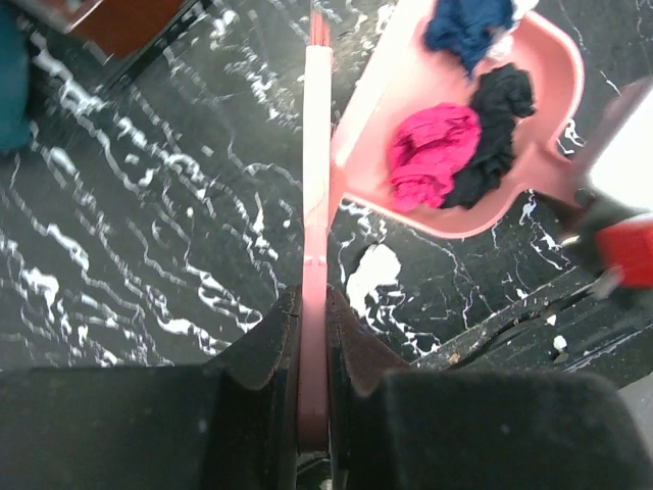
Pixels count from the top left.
Q: What distance separates the surface at 247,205 from the camera, in millimeters? A rough figure will do. Tell me briefly.
A: The surface at 247,205 sits 368 millimeters from the camera.
Q: Which is further off, the surface at 343,365 or the surface at 99,267? Use a full sentence.
A: Of the surface at 343,365 and the surface at 99,267, the more remote from the camera is the surface at 99,267.
Q: How far apart are the surface at 343,365 and the surface at 99,267 in real space, point to point, in millimeters? A rough figure will do. Use a full sentence.
A: A straight line from the surface at 343,365 to the surface at 99,267 would be 383 millimeters long.
Q: How far is the surface at 615,23 from me, looking through this camera, in millimeters? A rough figure will do. Use a full sentence.
A: The distance between the lens and the surface at 615,23 is 314 millimeters.
Q: As seen in the photo, which lies farther from the camera: the surface at 203,303 or the surface at 163,55? Use a full sentence.
A: Between the surface at 163,55 and the surface at 203,303, the one that lies farther from the camera is the surface at 203,303.
Q: How far off is the surface at 619,372 from whoever took this picture, in millimeters? A rough figure will do. Answer in a sentence.
A: The distance between the camera and the surface at 619,372 comes out to 412 millimeters.
Q: Determine the distance from the surface at 247,205 to the surface at 619,372. I need it in millimeters. A rough figure will do. Use a full sentence.
A: A string stretched from the surface at 247,205 to the surface at 619,372 would measure 418 millimeters.
